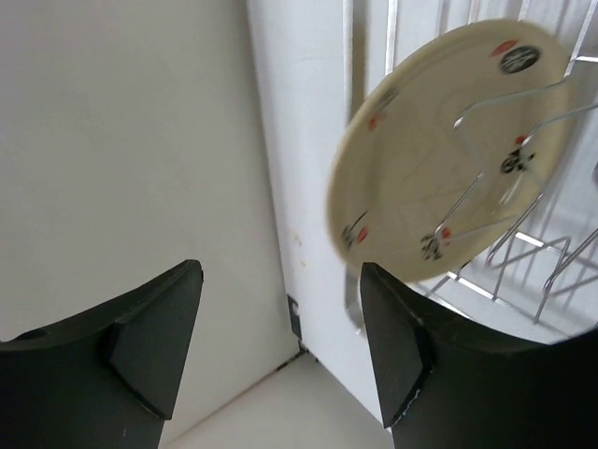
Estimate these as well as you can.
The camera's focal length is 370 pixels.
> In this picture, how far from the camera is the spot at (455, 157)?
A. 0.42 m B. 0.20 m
B.
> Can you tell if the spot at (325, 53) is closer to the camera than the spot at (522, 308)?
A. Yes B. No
B.
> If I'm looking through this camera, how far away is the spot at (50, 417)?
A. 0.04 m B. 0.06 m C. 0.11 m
B.
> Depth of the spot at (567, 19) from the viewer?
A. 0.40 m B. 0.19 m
B.
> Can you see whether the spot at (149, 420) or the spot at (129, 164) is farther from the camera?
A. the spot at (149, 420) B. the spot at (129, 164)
B.
